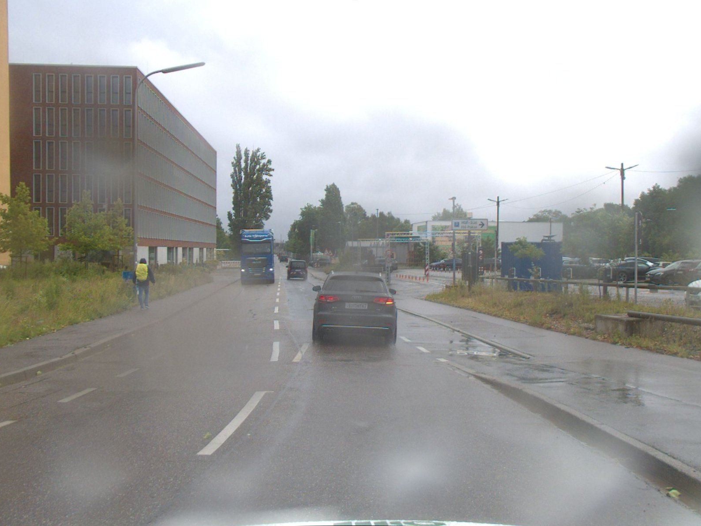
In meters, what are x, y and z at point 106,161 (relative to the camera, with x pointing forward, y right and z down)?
(76.05, -26.27, -10.33)

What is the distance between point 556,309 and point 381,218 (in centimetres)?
1192

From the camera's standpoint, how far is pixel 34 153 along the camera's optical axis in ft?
249

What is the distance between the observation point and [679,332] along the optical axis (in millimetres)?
13296

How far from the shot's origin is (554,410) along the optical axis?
7627 millimetres

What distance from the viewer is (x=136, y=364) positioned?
11.2 metres

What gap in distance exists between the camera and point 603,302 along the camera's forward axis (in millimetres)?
19198

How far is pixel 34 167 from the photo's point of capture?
75809 mm

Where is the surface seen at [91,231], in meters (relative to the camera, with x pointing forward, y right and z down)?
(49.58, -18.12, -2.12)

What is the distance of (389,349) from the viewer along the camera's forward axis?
13.6 metres

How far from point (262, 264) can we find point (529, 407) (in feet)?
153

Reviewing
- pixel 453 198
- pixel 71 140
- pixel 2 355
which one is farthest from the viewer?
pixel 71 140

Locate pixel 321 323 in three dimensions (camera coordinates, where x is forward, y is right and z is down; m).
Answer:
(13.72, -0.56, 1.11)

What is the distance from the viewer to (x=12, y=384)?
30.9 ft

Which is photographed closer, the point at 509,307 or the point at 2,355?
the point at 2,355

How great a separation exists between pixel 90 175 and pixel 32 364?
6989 cm

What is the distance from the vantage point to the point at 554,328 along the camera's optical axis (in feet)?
56.7

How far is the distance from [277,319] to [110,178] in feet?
202

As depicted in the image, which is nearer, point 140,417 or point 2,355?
point 140,417

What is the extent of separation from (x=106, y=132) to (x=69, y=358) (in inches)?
2719

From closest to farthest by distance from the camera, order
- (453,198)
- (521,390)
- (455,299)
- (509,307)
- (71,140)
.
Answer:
(521,390)
(509,307)
(455,299)
(453,198)
(71,140)

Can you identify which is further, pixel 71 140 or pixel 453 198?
pixel 71 140

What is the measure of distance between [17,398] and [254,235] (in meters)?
45.7
